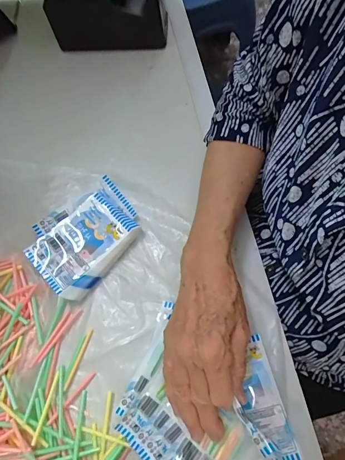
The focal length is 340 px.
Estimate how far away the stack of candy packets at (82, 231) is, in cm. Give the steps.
Edge pixels: (40, 275), (129, 202)
True size ≈ 13.0 cm
Apparent size = sqrt((129 - 40)^2 + (275 - 202)^2) = 115 px
Depth = focal length * true size / apparent size = 340 * 13.0 / 115 = 38.4 cm
